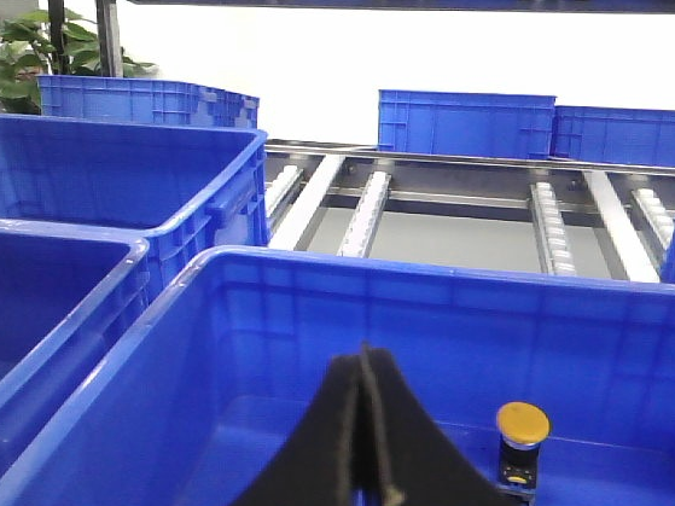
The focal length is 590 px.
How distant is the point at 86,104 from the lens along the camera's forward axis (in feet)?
5.360

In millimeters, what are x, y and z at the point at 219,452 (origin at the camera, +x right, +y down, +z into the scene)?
(-102, 172, 524)

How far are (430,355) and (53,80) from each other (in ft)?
4.936

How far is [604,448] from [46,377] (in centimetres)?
44.5

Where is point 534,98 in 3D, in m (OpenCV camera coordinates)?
(0.469, -0.369, 1.405)

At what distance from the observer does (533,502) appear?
469 millimetres

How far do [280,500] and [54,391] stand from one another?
37.8cm

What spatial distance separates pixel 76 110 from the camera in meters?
1.646

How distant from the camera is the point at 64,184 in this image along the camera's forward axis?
90.0 cm

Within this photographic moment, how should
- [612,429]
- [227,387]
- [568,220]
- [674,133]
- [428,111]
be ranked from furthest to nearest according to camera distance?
[674,133] > [428,111] > [568,220] > [227,387] > [612,429]

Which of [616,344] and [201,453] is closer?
[616,344]

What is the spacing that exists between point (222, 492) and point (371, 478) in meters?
0.438

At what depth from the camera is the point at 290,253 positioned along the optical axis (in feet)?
1.660

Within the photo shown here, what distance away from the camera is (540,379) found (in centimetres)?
50.3

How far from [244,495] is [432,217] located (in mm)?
1079

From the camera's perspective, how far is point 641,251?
2.682 ft

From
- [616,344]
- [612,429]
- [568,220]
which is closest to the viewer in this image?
[616,344]

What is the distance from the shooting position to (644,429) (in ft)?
1.654

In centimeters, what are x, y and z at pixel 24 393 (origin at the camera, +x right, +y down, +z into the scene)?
(-19.1, 8.5, 37.4)

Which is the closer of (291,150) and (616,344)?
(616,344)

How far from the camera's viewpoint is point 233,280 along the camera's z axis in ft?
1.705

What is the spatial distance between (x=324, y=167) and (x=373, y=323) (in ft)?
2.115

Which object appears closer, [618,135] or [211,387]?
[211,387]
